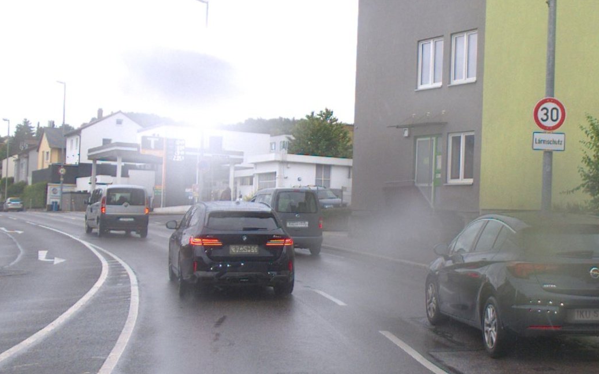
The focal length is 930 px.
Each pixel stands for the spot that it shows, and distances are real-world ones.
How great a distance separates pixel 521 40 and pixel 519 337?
58.3ft

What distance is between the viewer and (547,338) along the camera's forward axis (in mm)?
8657

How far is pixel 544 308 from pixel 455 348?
1624 mm

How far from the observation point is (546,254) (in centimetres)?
876

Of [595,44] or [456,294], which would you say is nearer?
[456,294]

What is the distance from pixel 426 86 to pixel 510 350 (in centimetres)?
2463

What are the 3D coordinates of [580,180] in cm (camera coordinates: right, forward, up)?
(711, 2323, 16)

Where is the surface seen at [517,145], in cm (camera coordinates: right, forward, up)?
(595, 2512, 107)

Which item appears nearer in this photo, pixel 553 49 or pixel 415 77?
pixel 553 49

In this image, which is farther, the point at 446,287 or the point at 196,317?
the point at 196,317

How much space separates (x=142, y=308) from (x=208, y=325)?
91.8 inches

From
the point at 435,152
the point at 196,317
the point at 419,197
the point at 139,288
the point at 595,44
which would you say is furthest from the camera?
the point at 435,152

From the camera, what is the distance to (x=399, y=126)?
32.9 metres

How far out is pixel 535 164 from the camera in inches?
965

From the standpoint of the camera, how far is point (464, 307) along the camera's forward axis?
10.8 meters

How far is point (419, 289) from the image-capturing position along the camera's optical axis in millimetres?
16346

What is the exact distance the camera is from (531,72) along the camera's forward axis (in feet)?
81.7

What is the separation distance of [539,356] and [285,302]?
631 cm

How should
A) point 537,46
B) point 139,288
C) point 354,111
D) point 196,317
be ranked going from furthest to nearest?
point 354,111 → point 537,46 → point 139,288 → point 196,317

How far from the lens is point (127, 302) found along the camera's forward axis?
14587 mm

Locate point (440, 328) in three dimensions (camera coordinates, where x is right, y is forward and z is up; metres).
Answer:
(1.79, 11.75, -1.71)

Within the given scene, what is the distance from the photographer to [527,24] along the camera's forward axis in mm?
25057

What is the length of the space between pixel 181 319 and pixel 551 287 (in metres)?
6.98
